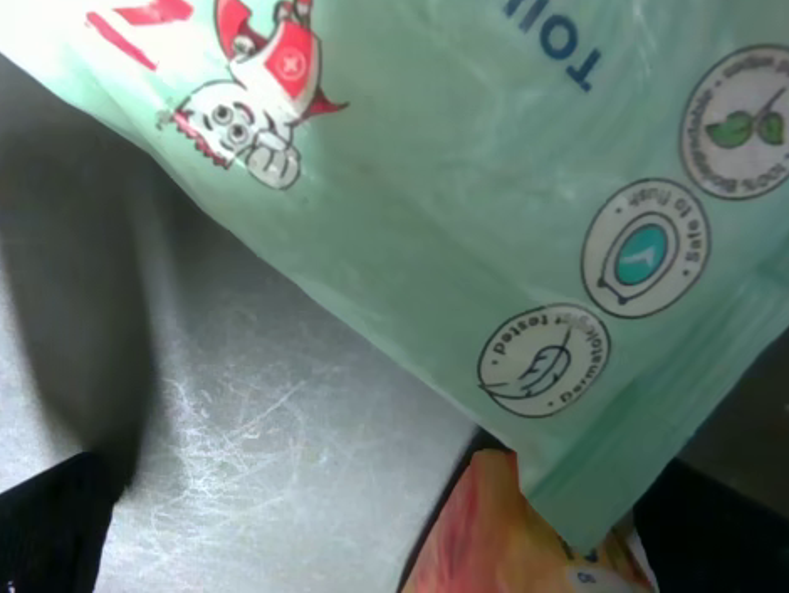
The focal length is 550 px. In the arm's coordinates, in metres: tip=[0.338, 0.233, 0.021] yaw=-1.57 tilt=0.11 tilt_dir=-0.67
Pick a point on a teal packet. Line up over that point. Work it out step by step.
Teal packet: at (563, 178)
Where the gripper would land: (362, 482)
Offset right in the image ≈ 0.018 m
Offset up in the image ≈ 0.057 m
Image right, in the arm's axes = (cos(yaw), sin(yaw)) = (cos(-1.57), sin(-1.57)) = (0.001, -1.000)
Image up, in the arm's axes = (-sin(yaw), cos(yaw)) = (1.000, 0.001)
Move = offset right × image right + offset up × image up = 0.018 × (0.001, -1.000) + 0.057 × (1.000, 0.001) = (0.057, -0.018) m
Goal = tip + move = (0.338, 0.233) + (0.057, -0.018) = (0.395, 0.215) m
Length of the move = √(0.057² + (-0.018)²) = 0.060 m
Lined up to begin with (within 0.02 m)? 0.060 ≥ 0.02, so no
